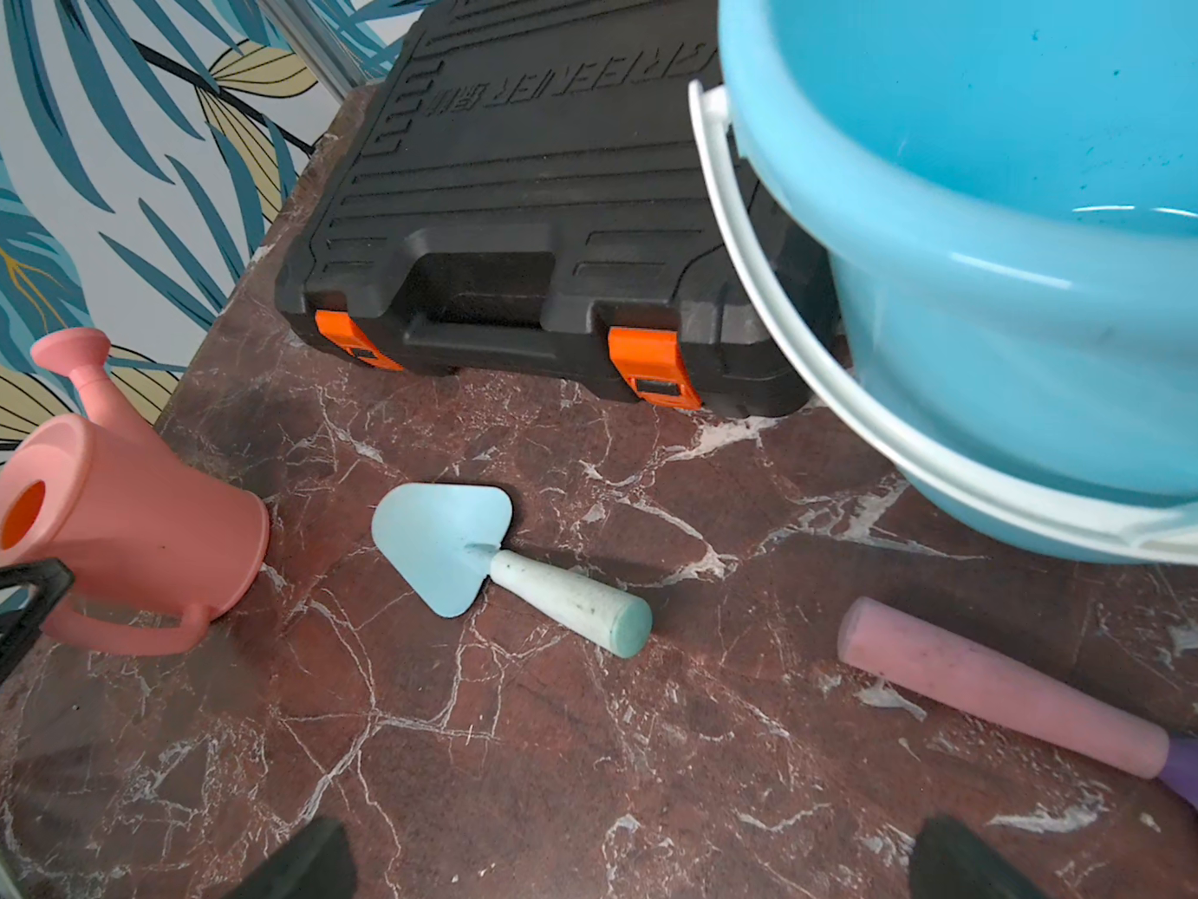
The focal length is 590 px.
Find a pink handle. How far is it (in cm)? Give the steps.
Pixel: (899, 648)
Endpoints: (992, 721), (1016, 662)
Span in the image = √((1016 - 992)² + (721 - 662)²) = 64 px
Physical span ≈ 2.1 cm
Distance = focal length × physical span / span in the image = 590 × 2.1 / 64 = 19.4 cm
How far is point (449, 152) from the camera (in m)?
0.37
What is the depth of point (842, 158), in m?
0.11
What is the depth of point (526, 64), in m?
0.37
